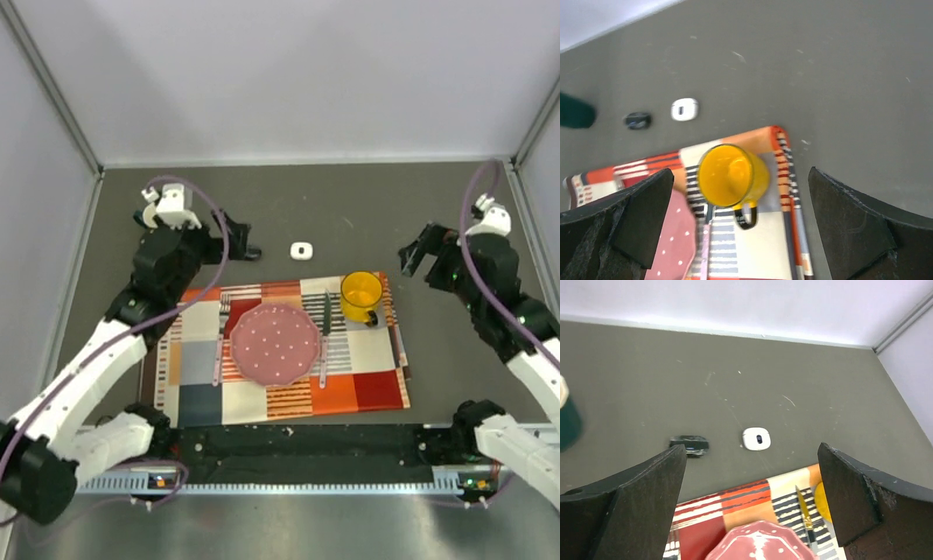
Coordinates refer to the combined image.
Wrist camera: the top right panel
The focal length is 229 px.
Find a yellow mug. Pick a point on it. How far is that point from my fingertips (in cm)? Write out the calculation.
Where the fingertips would meet: at (740, 173), depth ≈ 14.9 cm
Yellow mug: at (732, 175), depth ≈ 39.1 cm
Forward = object depth − fingertip depth = 39.1 − 14.9 = 24.2 cm
Right of the fingertips ≈ -2.0 cm
Down from the fingertips ≈ 3.7 cm
Straight-line distance = √(forward² + right² + down²) = √(24.2² + (-2.0)² + 3.7²) = 24.6 cm
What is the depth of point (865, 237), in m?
0.08
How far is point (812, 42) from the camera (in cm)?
39.4
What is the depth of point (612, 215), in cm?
8.0
